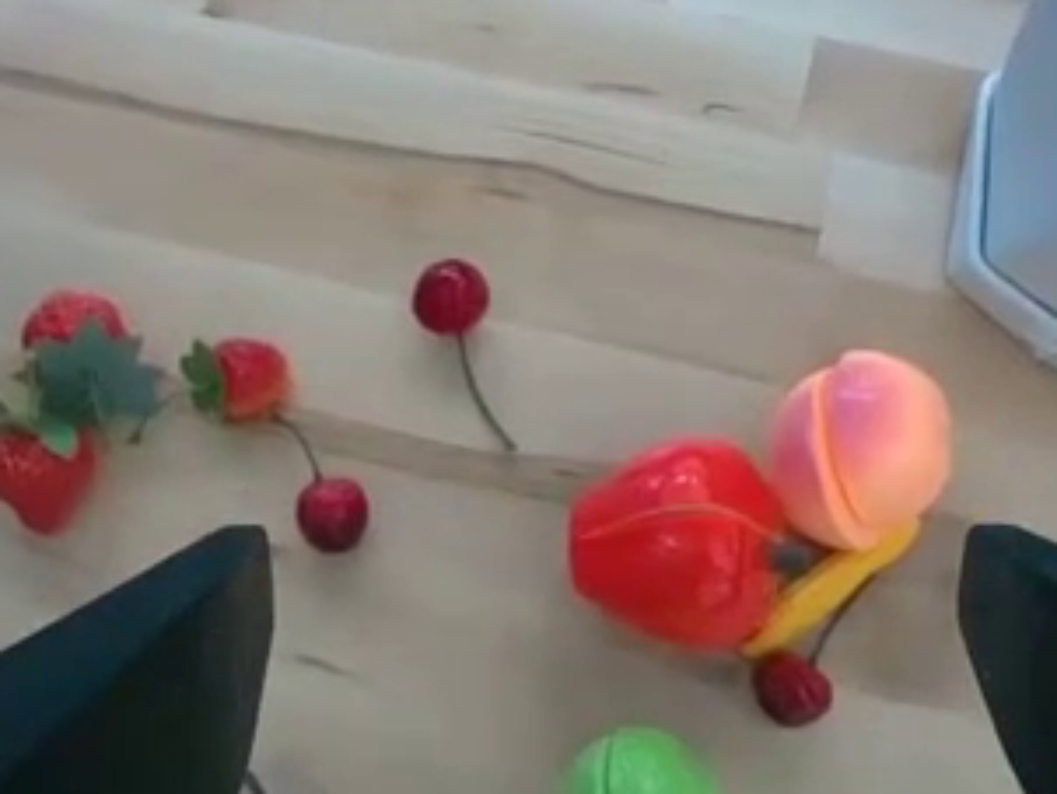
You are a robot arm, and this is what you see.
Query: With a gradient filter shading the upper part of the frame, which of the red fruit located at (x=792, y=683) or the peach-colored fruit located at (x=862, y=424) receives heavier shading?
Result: The peach-colored fruit.
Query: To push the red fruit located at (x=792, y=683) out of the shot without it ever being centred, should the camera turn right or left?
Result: Left.
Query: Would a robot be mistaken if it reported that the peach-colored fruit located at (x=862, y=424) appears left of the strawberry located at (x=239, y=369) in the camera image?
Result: Yes.
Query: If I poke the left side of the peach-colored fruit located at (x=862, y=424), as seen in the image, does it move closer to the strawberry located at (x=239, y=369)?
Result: No.
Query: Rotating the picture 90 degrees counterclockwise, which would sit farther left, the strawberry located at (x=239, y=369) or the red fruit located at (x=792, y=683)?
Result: The strawberry.
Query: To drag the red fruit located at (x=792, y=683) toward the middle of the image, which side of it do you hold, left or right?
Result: Left.
